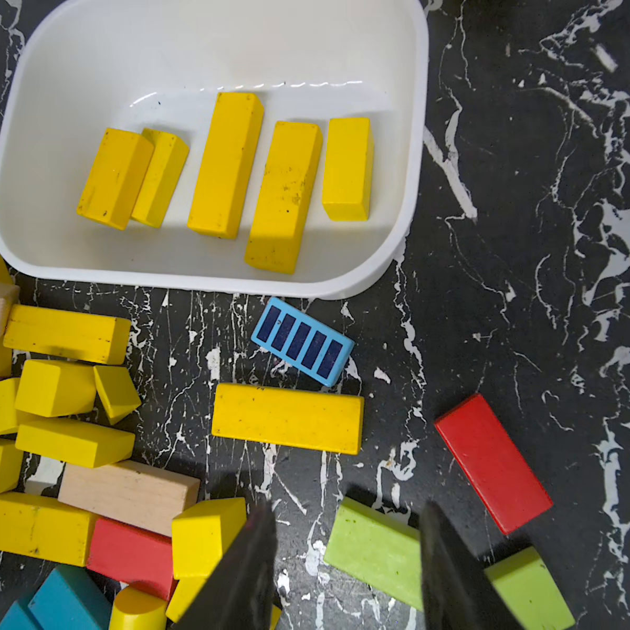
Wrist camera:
[request] In the image, to move the green block located at (x=372, y=545) to the white bin located at (x=40, y=163), is the direction down or up?
[reply] up
[request] Relative position in the image: is the white bin located at (x=40, y=163) right or left of the green block located at (x=372, y=545)?
[reply] left
[request] Across the image, toward the red block located at (x=493, y=463), which way does the white bin located at (x=40, y=163) need to go? Left or right?
[reply] right
[request] Is the red block located at (x=493, y=463) less than 2 inches wide from edge to edge? Answer yes or no.
[reply] yes
[request] quick one: in the image, would the red block located at (x=493, y=463) go down or up to get to the white bin located at (x=40, y=163)?
[reply] up
